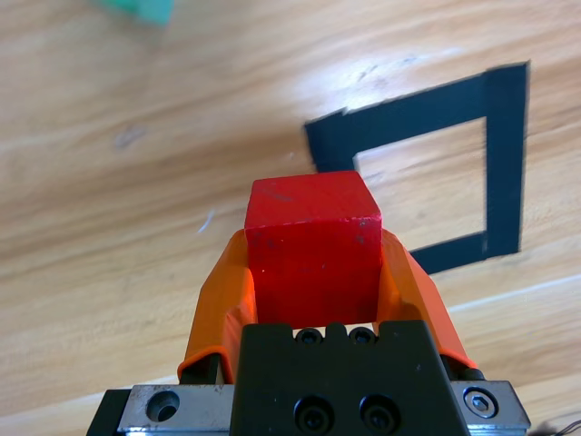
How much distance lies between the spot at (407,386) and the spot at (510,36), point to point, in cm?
Roughly 15.5 centimeters.

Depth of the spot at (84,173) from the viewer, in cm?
I'd say 16.4 centimeters.

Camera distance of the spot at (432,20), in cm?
14.5 centimeters or so.

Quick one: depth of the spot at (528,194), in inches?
I'd say 7.3 inches.

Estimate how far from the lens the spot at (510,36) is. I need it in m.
I'd say 0.150 meters.

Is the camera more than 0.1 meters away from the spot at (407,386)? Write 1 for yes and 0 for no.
0

